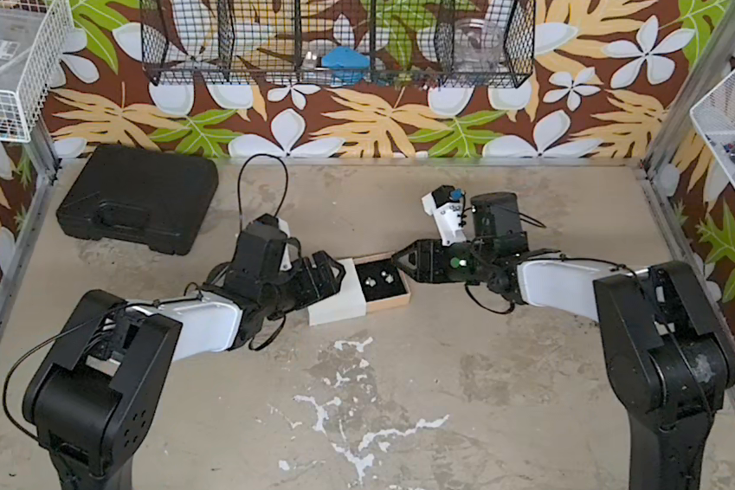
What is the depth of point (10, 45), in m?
0.88
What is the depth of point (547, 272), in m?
0.73
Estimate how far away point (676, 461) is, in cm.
59.7
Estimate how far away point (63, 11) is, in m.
0.94
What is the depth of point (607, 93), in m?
1.15
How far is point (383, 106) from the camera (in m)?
1.17
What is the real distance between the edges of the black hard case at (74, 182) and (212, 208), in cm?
24.9
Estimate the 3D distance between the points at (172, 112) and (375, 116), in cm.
37.9
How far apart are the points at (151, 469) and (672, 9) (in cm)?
105.2
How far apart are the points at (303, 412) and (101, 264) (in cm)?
43.6
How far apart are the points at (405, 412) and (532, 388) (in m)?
0.20
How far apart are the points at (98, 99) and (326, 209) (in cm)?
46.1
